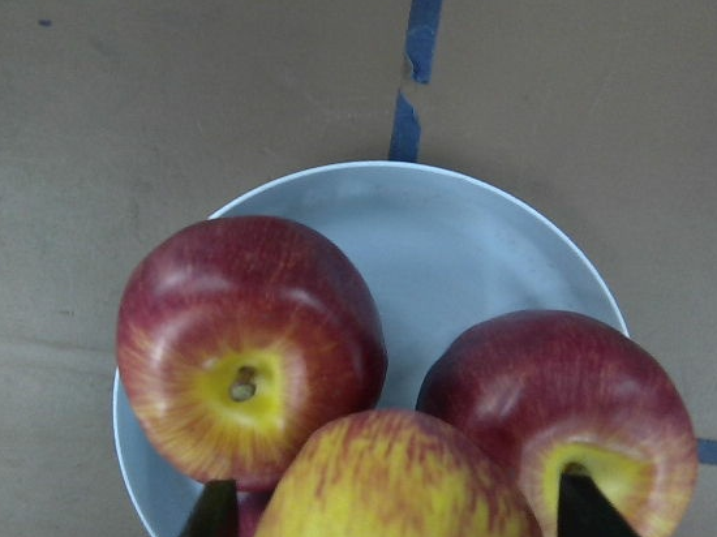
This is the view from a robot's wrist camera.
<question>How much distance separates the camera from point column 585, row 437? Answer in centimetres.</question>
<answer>15.8 cm</answer>
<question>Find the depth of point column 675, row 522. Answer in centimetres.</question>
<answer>16.4 cm</answer>
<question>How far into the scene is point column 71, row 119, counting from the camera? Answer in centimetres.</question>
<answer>21.1 cm</answer>
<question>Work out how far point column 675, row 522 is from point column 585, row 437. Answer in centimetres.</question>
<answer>3.7 cm</answer>
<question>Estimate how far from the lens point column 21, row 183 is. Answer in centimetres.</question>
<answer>21.5 cm</answer>
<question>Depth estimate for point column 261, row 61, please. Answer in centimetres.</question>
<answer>20.8 cm</answer>
